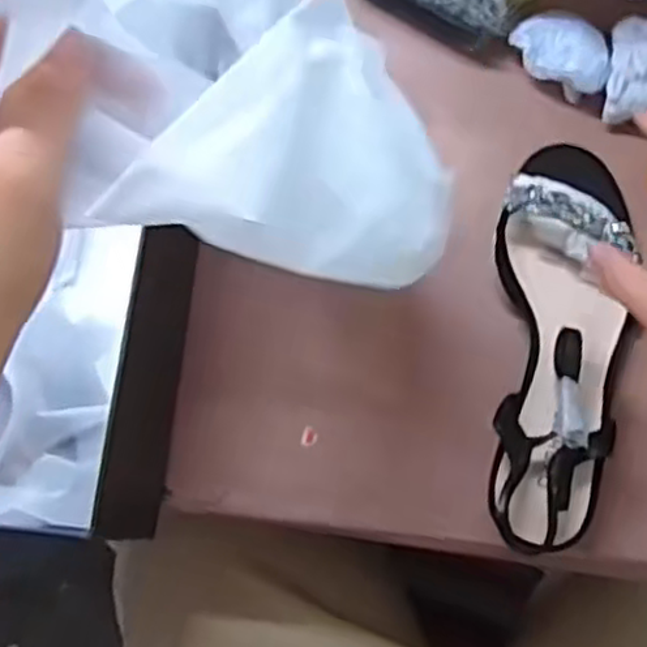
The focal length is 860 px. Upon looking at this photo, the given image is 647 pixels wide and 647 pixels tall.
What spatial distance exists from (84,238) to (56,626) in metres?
0.756

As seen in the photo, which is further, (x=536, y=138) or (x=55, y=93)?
(x=536, y=138)

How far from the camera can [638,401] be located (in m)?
0.460

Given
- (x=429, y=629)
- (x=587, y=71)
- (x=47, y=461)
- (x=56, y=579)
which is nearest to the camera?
(x=47, y=461)

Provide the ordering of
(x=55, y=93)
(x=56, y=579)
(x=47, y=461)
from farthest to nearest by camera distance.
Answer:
1. (x=56, y=579)
2. (x=47, y=461)
3. (x=55, y=93)

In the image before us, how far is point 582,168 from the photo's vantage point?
48.7 centimetres

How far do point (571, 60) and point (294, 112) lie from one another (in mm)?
291

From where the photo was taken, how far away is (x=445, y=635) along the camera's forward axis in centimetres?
61.9

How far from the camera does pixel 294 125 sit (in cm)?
25.5

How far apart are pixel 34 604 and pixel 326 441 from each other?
775 mm

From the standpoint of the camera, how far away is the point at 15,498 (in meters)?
0.426

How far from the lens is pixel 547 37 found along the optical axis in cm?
48.6

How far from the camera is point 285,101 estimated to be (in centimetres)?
25.2

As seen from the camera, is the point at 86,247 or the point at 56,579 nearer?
the point at 86,247

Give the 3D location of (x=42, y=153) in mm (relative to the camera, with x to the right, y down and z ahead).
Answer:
(-77, -47, 242)

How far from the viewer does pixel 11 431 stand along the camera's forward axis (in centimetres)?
42.9

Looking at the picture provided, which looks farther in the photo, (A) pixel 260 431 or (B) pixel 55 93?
(A) pixel 260 431

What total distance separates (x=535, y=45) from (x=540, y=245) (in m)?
0.123

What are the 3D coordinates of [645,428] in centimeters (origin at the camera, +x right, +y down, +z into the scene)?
(17.4, 5.7, 45.8)

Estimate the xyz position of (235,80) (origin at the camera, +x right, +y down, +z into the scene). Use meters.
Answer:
(-0.025, -0.069, 0.243)

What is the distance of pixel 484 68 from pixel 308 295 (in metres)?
0.183

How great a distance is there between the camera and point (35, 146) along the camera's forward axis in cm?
24.1

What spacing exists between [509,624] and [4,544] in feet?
2.275
